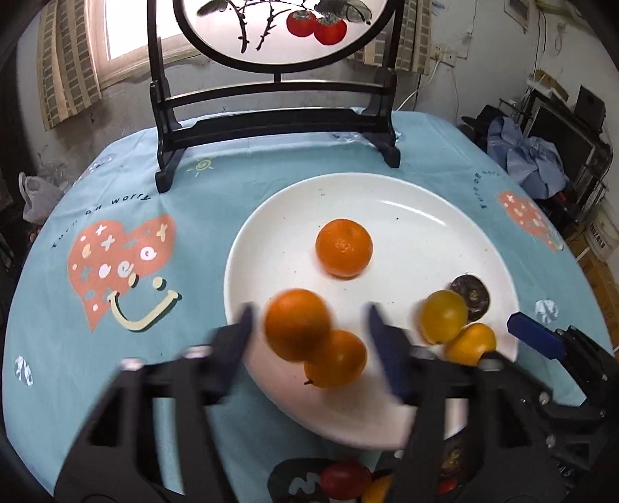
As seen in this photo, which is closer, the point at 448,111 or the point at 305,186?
the point at 305,186

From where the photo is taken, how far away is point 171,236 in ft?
0.700

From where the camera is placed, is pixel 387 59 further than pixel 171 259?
Yes

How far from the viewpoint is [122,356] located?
0.132 metres

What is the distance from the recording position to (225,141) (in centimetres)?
35.2

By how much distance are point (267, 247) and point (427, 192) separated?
0.605 feet

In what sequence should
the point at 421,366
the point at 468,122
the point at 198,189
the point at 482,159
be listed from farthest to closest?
the point at 468,122, the point at 482,159, the point at 198,189, the point at 421,366

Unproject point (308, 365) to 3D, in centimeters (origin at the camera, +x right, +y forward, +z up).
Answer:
(-0.1, 12.4, -6.9)

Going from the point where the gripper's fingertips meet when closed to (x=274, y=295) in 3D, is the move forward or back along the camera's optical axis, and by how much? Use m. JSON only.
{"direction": "forward", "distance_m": 0.048}

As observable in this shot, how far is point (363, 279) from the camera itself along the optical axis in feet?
0.642

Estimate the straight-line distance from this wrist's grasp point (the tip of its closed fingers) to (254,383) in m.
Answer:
0.070

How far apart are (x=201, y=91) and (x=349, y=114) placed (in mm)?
227

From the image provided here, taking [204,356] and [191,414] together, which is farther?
[204,356]

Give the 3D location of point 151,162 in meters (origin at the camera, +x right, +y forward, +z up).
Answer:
(-0.264, 0.317, 0.138)

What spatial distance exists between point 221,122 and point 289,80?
116 millimetres

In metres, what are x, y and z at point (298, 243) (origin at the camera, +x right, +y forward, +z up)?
(-0.010, 0.214, 0.002)

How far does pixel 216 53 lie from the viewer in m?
0.229

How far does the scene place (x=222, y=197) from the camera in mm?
255

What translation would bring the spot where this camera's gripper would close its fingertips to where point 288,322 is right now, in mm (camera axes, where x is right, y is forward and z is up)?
(-10, -18, -3)

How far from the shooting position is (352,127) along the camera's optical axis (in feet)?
1.137

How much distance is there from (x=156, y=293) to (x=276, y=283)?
0.357 ft

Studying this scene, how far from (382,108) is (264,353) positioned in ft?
1.217

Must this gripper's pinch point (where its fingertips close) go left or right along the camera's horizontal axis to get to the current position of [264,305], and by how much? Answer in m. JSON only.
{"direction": "left", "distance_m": 0.033}

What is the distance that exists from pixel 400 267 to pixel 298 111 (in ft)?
0.873

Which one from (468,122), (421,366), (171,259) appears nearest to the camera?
(421,366)

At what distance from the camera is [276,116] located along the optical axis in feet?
1.033

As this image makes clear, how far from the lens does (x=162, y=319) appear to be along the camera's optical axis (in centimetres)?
16.0
